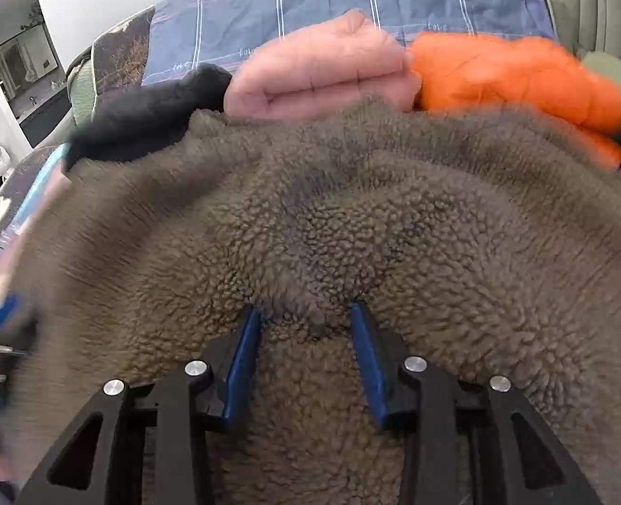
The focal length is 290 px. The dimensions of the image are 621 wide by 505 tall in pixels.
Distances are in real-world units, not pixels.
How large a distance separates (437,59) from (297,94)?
167 mm

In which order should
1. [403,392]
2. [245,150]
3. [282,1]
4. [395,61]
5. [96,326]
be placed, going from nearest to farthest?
[403,392] → [96,326] → [245,150] → [395,61] → [282,1]

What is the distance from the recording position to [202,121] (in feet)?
0.719

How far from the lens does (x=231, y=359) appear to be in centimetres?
8.1

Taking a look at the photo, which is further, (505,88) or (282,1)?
(282,1)

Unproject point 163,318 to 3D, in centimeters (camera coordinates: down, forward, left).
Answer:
(2.8, 10.6, 6.0)

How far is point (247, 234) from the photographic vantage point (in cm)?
12.1

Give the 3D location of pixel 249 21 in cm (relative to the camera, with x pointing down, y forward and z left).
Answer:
(-77.3, 73.9, 20.2)

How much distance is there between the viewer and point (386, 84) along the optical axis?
25.4cm

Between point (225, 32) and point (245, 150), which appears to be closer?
point (245, 150)

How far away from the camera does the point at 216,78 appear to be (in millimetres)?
295

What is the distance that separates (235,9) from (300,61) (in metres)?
0.850

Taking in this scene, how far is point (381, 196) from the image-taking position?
0.124 metres

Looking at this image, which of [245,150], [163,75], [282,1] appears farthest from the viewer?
[163,75]

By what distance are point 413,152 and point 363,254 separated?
74 mm

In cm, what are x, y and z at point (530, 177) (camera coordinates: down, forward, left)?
(-3.8, 11.6, -11.4)

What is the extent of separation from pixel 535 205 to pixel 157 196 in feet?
0.675

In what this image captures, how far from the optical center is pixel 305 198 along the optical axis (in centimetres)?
13.1

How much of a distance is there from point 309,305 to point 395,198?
0.186ft

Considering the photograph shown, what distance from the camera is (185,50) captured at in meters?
0.799

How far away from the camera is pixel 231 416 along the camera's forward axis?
2.51 inches

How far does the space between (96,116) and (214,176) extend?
0.265m

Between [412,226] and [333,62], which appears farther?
[333,62]
